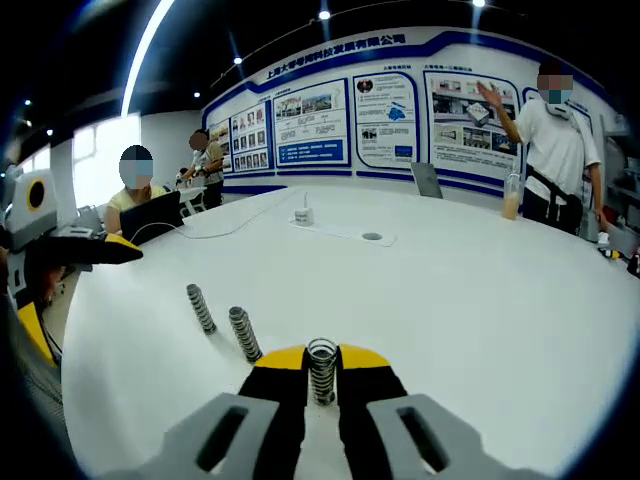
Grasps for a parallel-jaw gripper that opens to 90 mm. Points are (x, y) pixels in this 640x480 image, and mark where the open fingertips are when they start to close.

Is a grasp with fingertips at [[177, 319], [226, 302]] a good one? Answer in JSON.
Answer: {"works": true}

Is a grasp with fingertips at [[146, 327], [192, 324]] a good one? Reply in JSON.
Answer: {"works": false, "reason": "misses"}

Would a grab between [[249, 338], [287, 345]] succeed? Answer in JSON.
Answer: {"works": false, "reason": "finger_hits_object"}

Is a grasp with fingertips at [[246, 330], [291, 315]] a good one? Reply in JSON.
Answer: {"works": false, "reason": "finger_hits_object"}

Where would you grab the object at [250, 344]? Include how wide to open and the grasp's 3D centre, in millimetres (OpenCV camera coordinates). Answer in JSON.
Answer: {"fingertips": [[228, 334], [265, 339]], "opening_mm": 35, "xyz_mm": [-65, 76, 157]}

